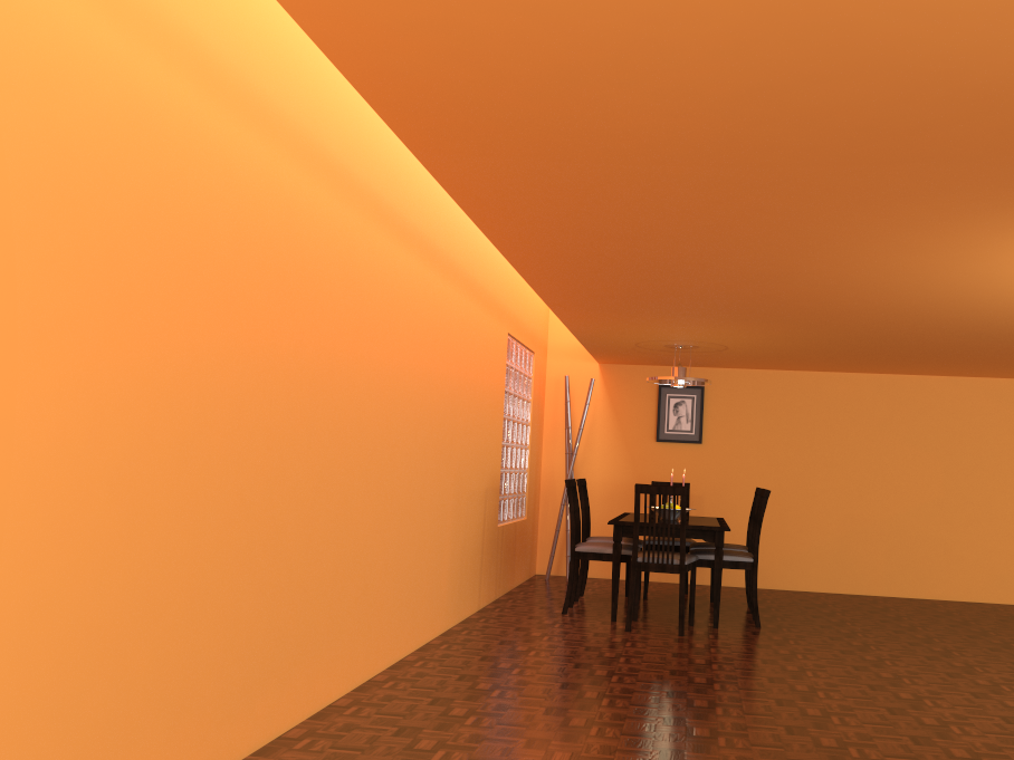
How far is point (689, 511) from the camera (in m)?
6.167
